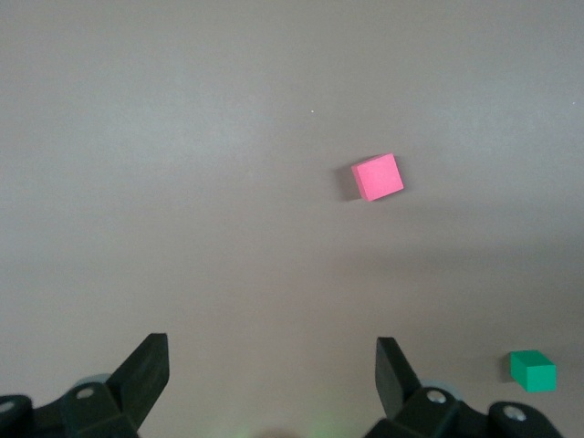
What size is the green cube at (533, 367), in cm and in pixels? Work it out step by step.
Actual span ≈ 7.1 cm
Endpoints: (533, 350), (533, 391)
Apparent span = 391 - 350 = 41 px
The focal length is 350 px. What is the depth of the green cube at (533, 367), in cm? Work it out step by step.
Depth = focal length · actual span / apparent span = 350 · 7.1 / 41 = 60.6 cm
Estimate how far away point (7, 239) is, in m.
0.649
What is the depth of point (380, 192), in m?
0.561
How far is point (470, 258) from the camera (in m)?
0.633
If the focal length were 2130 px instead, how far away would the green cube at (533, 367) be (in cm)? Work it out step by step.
Depth = focal length · actual span / apparent span = 2130 · 7.1 / 41 = 368.9 cm
